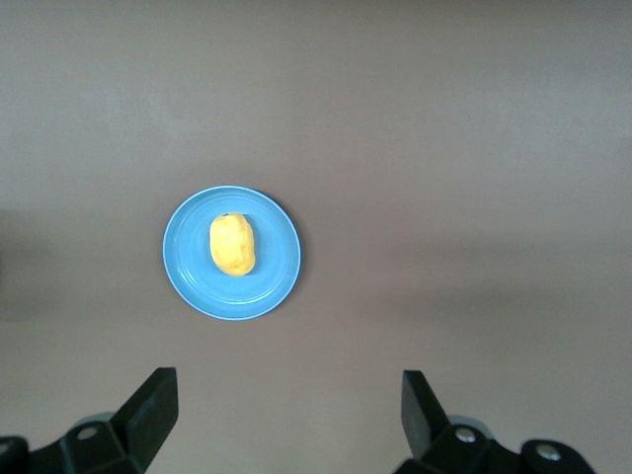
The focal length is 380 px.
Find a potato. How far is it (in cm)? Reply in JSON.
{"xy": [231, 236], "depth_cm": 51.3}
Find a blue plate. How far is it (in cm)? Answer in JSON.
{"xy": [224, 296], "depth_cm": 57.6}
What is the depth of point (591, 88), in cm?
52.3
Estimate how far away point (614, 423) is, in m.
0.607
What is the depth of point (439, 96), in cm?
52.8
